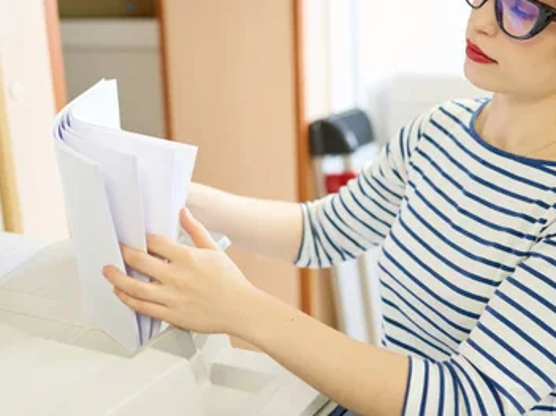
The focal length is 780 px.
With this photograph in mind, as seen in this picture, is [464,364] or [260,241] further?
[260,241]

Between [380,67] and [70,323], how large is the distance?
5.40 feet

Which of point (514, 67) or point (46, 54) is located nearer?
point (514, 67)

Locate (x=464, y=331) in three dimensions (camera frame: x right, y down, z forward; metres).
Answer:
(0.22, 0.14, 0.91)

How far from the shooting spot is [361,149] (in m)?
2.09

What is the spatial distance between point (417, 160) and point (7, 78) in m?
0.71

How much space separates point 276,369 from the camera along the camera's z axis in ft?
3.12

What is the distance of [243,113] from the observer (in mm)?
2057

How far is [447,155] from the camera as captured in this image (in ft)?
3.22

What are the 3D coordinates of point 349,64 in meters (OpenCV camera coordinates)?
(0.20, -0.40, 2.16)

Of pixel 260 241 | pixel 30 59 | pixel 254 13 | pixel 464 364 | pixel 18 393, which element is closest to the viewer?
pixel 18 393

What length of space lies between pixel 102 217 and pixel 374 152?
154 centimetres

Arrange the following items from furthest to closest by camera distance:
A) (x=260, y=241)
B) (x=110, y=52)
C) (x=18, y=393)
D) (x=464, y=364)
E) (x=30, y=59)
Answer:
(x=110, y=52), (x=30, y=59), (x=260, y=241), (x=464, y=364), (x=18, y=393)

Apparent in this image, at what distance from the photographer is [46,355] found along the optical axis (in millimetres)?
725

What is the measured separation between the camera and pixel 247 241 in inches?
44.3

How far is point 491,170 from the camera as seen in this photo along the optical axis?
35.8 inches

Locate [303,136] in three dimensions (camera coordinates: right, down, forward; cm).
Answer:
(7, -18, 200)

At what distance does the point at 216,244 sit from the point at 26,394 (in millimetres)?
259

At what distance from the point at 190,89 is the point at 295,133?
0.33m

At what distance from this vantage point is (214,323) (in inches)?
31.0

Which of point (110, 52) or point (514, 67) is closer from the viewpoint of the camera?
point (514, 67)

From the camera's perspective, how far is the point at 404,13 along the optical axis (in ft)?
7.82

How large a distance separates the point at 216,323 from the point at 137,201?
15cm
